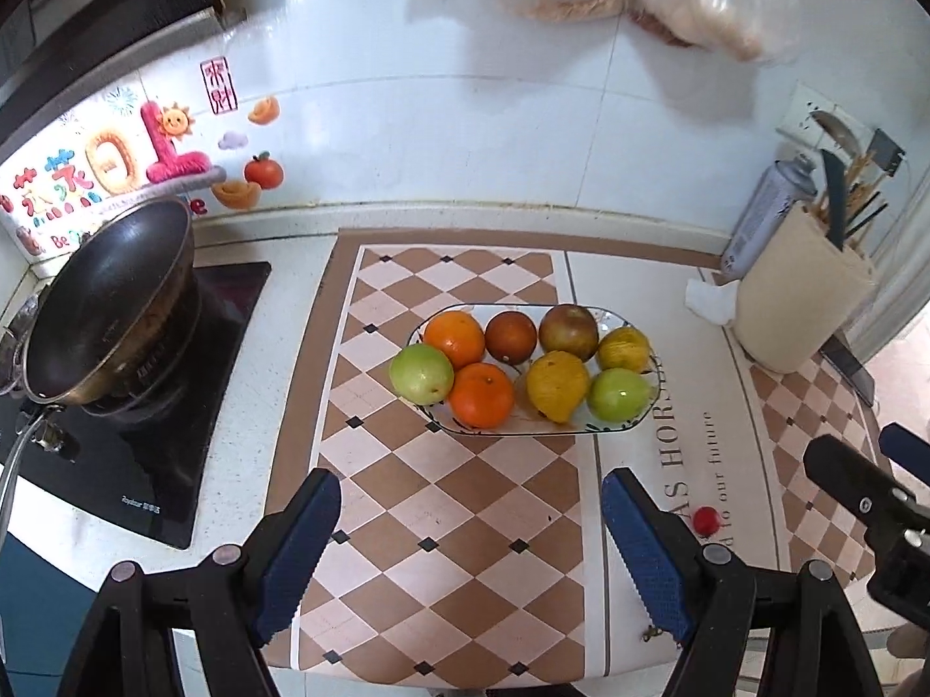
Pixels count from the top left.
Q: Any idea how wide the round green fruit near [420, 371] is?
A. 5.7 centimetres
B. 8.9 centimetres
A: A
Q: The brown fruit near [511, 336] is how far from the camera?
A. 60.5 centimetres
B. 25.5 centimetres
C. 39.2 centimetres
A: C
Q: Set the gripper width for the brown fruit near [511, 336]: how wide is it?
A. 10.0 centimetres
B. 5.2 centimetres
C. 19.2 centimetres
A: B
Q: Camera-to-plate near [525, 422] range?
A. 75.5 centimetres
B. 39.1 centimetres
C. 20.3 centimetres
A: B
